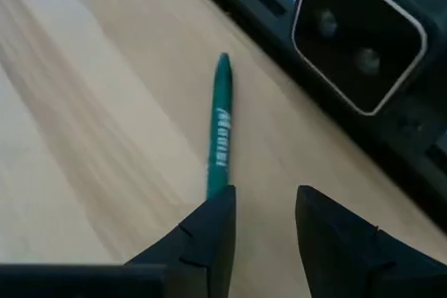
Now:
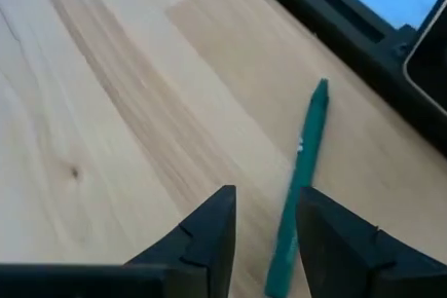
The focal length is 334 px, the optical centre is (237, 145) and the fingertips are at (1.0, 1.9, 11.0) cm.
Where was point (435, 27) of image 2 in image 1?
out of view
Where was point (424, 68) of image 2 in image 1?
[310, 39]
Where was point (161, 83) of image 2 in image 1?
[66, 65]
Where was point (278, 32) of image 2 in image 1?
[184, 7]
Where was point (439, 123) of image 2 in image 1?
[328, 95]
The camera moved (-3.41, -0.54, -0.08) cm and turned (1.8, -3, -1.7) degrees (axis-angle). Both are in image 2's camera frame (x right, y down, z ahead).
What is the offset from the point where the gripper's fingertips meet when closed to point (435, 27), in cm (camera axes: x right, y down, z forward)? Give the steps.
Match in image 1: out of view, so can't triangulate
Depth by eye ≈ 10.3 cm
Right of the camera = (x − centre x) × depth ÷ focal length = (435 − 237) × 10.3 ÷ 334 = 6.1 cm
Down from the camera = (y − centre y) × depth ÷ focal length = (27 − 145) × 10.3 ÷ 334 = -3.6 cm
Offset = (right, down, depth) − fingertips = (6.1, -3.6, 10.3) − (1.0, 1.9, 11.0) = (5.1, -5.5, -0.7) cm
Between the fingers? no
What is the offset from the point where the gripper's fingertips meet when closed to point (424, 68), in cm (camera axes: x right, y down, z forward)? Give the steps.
Match in image 1: (310, 39)
Lens distortion: small
Corrected for the turn = (310, 39) rotated by (-1.8, 3, 1.7) degrees = (331, 52)
Disparity in x = 331 − 424 = -93 px
Pixels from centre = 331 − 237 = 94 px
Depth = (focal length × move right − pixels from centre × move ahead) ÷ disparity = (334 × (-3.41) − 94 × (-0.08)) ÷ (-93) = (-1138.94 − (-7.52)) ÷ (-93) = -1131.42 ÷ (-93) = 12.2 cm
Right of the camera = (x − centre x) × depth ÷ focal length = (424 − 237) × 12.2 ÷ 334 = 6.8 cm
Down from the camera = (y − centre y) × depth ÷ focal length = (68 − 145) × 12.2 ÷ 334 = -2.8 cm
Offset = (right, down, depth) − fingertips = (6.8, -2.8, 12.2) − (1.0, 1.9, 11.0) = (5.8, -4.7, 1.2) cm
Between the fingers? no
